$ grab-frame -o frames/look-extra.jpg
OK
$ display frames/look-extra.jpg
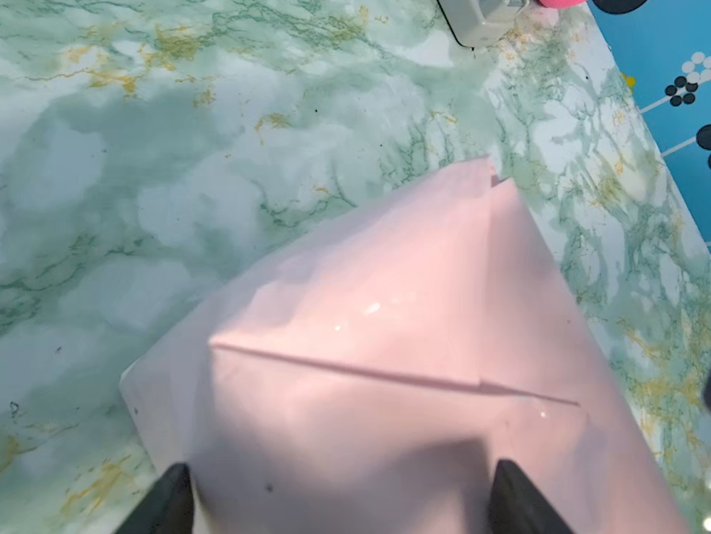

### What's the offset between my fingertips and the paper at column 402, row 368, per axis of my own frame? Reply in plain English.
Looks like 1.3 centimetres to the right, 2.3 centimetres up and 0.7 centimetres forward.

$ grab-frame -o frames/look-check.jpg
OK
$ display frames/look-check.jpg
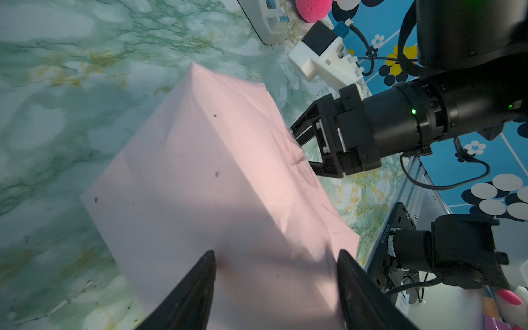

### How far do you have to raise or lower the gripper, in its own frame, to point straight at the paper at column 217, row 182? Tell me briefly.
Roughly 3.6 centimetres up.

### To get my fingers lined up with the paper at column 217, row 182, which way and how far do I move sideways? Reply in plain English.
Roughly 2.7 centimetres to the left for the paper at column 217, row 182.

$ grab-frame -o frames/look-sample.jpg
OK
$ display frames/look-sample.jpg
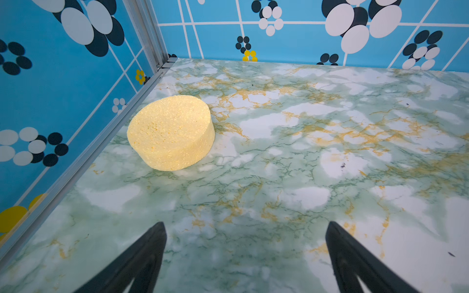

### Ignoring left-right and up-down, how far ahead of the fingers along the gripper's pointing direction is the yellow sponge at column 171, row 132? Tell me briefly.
11.9 centimetres in the pointing direction.

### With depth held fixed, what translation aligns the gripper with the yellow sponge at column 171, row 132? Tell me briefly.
8.6 centimetres to the left and 0.3 centimetres up, roughly.

